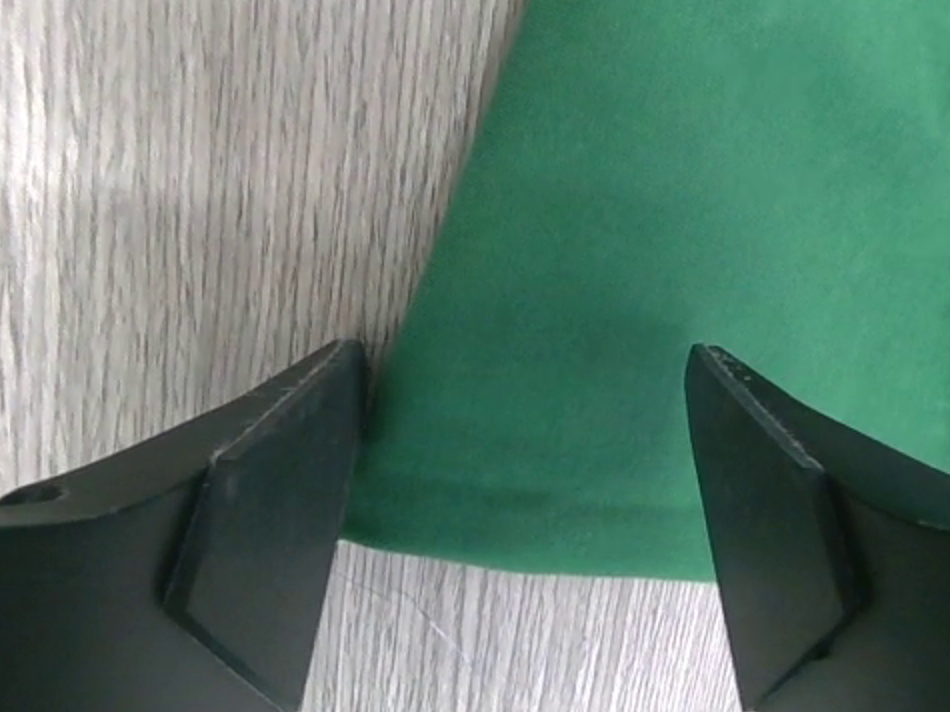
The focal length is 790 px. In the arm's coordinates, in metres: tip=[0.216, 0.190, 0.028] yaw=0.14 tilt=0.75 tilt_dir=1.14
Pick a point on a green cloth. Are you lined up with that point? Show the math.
Green cloth: pixel (831, 117)
Where the gripper would land, going straight down: (496, 344)
Error right in the picture ≈ 0.077 m
Error up in the picture ≈ 0.045 m
Picture right, in the arm's axes = (cos(yaw), sin(yaw)) = (cos(0.14), sin(0.14)) = (0.990, 0.140)
Picture up, in the arm's axes = (-sin(yaw), cos(yaw)) = (-0.140, 0.990)
Move = error right · picture right + error up · picture up = 0.077 · (0.990, 0.140) + 0.045 · (-0.140, 0.990) = (0.070, 0.055) m
Target = tip + move = (0.216, 0.190) + (0.070, 0.055) = (0.286, 0.245) m
Distance to move = √(0.070² + 0.055²) = 0.089 m
Lined up (within 0.02 m)? 0.089 ≥ 0.02, so no
